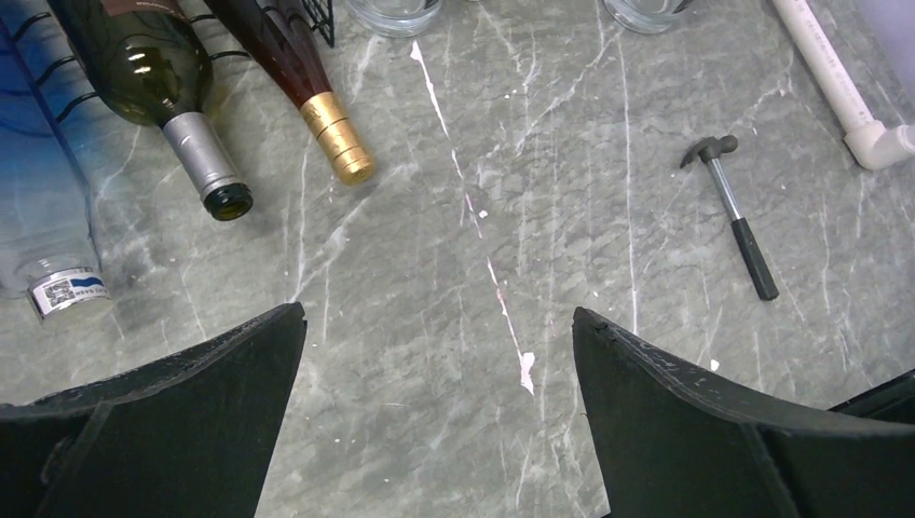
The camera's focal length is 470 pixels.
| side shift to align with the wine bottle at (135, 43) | 8in to the left |
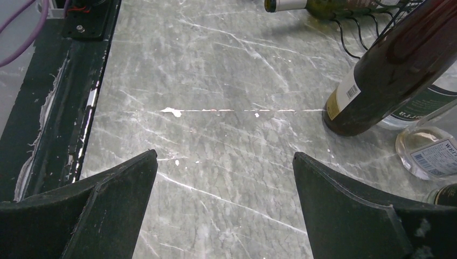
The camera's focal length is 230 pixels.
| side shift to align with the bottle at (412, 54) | 7in to the right |
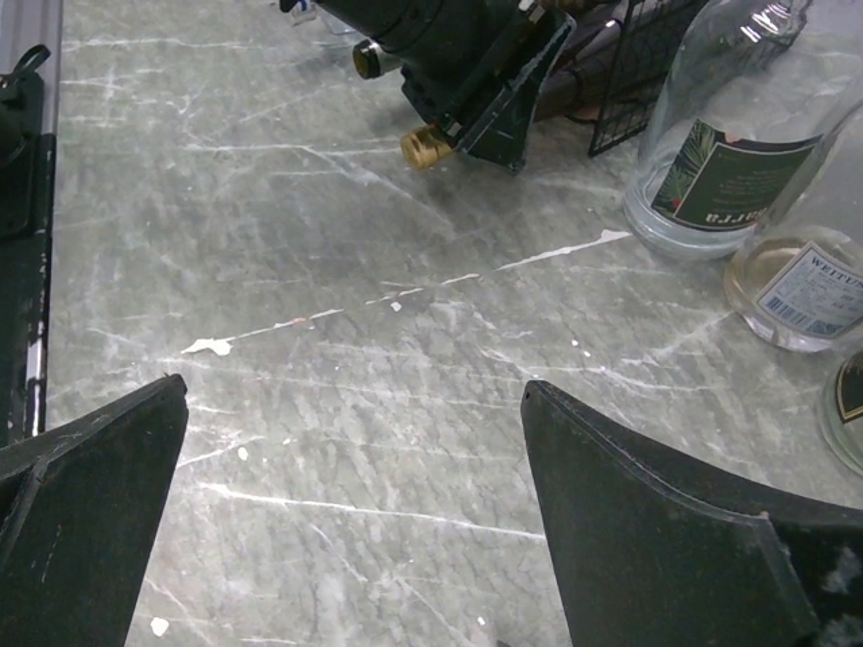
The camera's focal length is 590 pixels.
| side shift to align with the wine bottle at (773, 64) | 8in to the right |
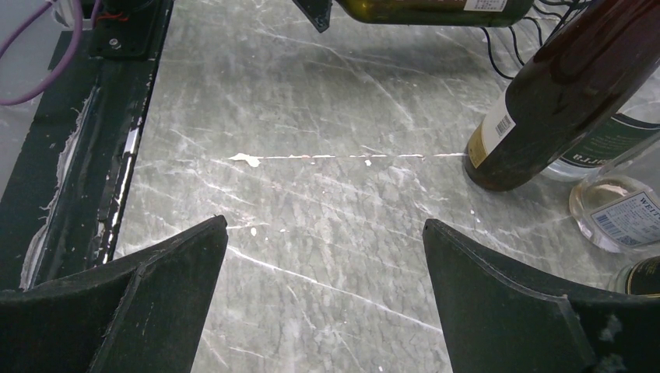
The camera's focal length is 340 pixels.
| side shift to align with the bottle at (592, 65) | 7in to the right |
